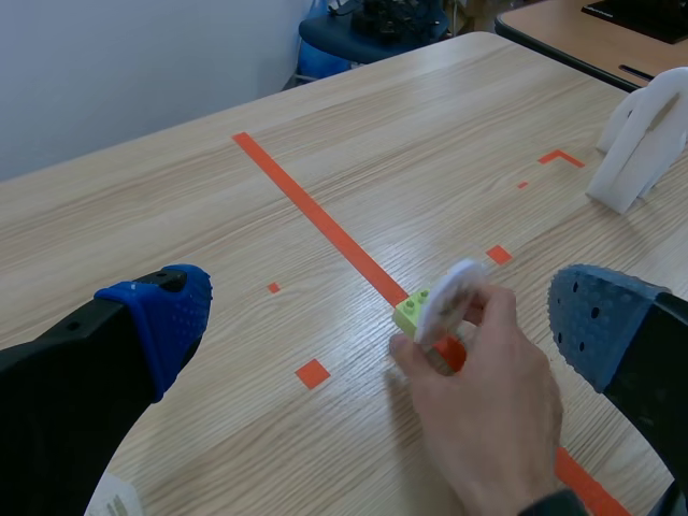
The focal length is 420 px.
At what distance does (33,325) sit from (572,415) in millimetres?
432

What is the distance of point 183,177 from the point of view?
0.472 meters

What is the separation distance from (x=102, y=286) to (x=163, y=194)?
128 mm

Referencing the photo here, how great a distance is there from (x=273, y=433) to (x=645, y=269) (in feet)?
1.241

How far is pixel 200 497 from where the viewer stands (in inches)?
10.60

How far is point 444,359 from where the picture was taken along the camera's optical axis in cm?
33.7

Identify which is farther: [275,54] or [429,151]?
[275,54]

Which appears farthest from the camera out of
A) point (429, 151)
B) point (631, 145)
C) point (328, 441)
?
point (429, 151)

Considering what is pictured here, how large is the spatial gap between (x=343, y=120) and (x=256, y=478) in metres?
0.439

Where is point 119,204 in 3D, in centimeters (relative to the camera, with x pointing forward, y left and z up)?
(44.1, 23.9, 6.5)

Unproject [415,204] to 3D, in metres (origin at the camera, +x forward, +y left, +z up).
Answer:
(0.456, -0.073, 0.066)

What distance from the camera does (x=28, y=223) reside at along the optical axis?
420 mm

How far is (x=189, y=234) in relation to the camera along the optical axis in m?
0.417

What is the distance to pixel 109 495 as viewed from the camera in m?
0.263

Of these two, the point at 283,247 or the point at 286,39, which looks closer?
the point at 283,247

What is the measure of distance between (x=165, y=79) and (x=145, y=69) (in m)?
0.074

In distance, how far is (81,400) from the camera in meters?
0.075

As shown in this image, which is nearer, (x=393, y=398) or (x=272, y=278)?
(x=393, y=398)

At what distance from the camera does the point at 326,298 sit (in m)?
0.373

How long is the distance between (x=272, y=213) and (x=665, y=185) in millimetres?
460

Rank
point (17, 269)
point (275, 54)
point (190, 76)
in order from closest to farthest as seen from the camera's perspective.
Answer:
point (17, 269), point (190, 76), point (275, 54)

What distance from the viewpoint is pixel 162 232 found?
417 millimetres

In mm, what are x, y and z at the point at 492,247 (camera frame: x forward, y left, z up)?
(418, -144, 18)
